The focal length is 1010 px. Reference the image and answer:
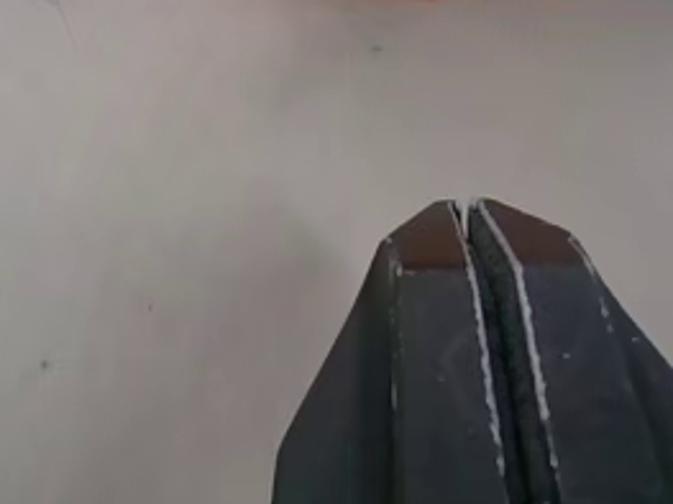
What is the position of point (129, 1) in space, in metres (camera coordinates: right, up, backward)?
(-0.027, 0.033, -0.130)

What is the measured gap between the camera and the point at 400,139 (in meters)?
0.132

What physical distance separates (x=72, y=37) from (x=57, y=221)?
2.6 cm

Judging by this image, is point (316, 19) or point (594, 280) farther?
point (316, 19)

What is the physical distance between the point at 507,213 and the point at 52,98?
61 mm

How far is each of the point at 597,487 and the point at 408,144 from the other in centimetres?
7.7

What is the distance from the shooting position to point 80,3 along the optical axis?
0.127 m

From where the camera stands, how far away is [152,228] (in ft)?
0.376

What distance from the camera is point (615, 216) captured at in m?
0.136

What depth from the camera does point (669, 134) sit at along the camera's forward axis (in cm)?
14.6

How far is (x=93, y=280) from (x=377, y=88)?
0.155 feet

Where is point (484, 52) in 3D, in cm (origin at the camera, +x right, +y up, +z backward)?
(2.2, 2.9, -14.4)

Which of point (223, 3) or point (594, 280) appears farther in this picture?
point (223, 3)

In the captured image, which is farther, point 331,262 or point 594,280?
point 331,262

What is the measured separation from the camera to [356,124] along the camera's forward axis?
13.1 cm

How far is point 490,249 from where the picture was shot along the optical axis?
0.258 ft

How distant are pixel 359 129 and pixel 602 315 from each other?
2.54 inches

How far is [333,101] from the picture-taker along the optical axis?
0.431 ft

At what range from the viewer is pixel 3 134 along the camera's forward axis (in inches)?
4.55

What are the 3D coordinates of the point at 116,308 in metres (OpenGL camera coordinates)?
(-0.023, -0.006, -0.109)
